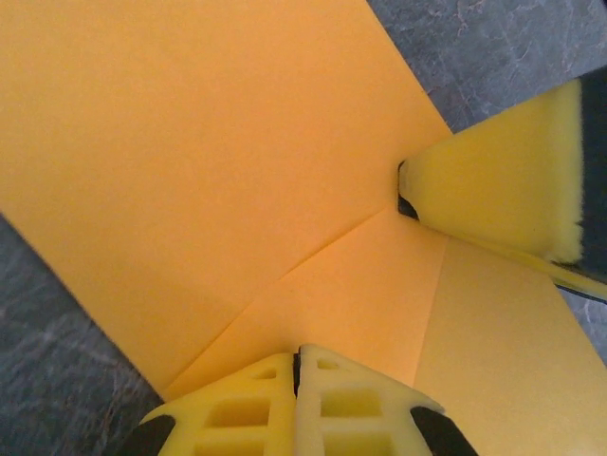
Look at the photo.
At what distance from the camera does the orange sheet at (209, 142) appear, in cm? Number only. 8.5
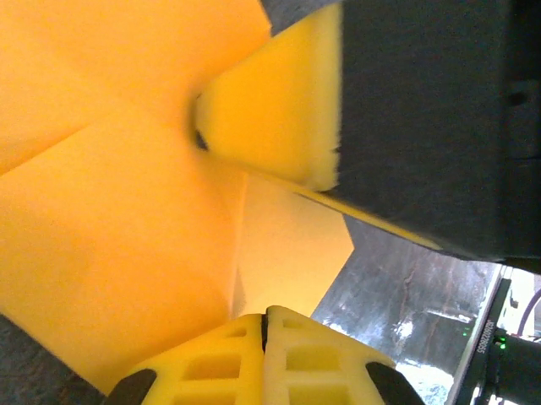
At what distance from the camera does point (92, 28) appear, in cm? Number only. 6.7
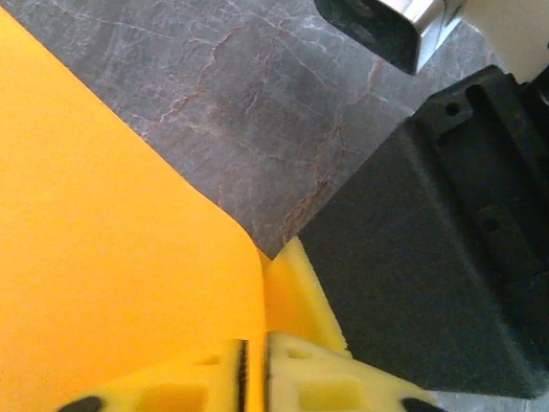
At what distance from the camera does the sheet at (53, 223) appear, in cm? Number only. 11.2
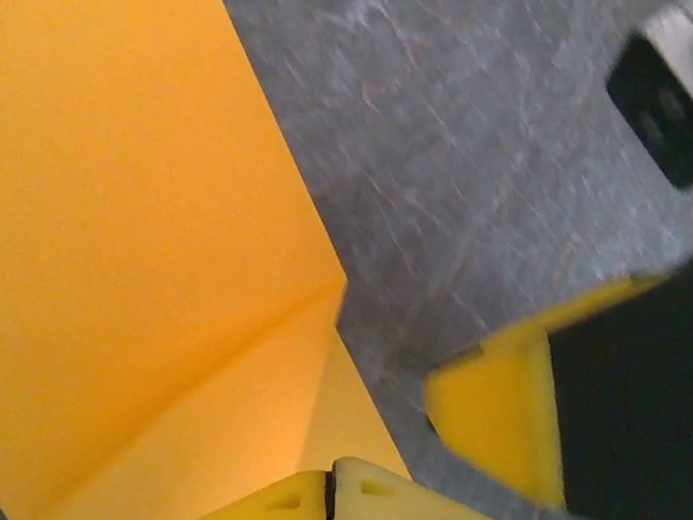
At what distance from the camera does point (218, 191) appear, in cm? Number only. 15.2
